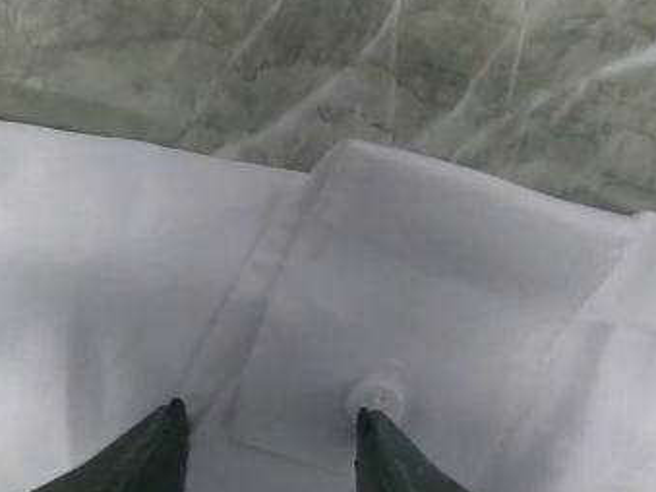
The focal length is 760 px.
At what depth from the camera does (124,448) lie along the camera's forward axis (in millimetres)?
113

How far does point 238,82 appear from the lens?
0.135 metres

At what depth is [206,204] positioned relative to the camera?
0.137 m

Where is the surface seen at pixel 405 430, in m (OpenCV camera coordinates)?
(0.016, 0.038, 0.153)

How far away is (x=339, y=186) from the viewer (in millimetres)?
141

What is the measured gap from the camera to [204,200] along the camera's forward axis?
0.137 metres

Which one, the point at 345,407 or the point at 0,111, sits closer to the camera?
the point at 0,111

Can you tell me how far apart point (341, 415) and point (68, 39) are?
85mm

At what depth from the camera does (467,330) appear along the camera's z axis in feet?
0.495

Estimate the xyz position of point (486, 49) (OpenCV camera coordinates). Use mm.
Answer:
(29, -35, 143)

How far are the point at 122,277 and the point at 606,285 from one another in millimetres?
94

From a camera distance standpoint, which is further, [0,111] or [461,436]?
[461,436]

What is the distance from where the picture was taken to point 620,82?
15.0cm

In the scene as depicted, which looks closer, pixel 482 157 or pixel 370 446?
pixel 370 446

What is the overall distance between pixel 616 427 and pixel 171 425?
0.307ft

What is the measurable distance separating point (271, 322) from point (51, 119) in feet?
0.173

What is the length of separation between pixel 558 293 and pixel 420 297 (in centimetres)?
2.8

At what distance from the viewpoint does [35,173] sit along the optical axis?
0.130 meters

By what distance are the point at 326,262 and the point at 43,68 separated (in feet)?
0.194

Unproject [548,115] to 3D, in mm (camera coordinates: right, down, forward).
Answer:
(42, -24, 149)

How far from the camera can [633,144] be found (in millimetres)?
154
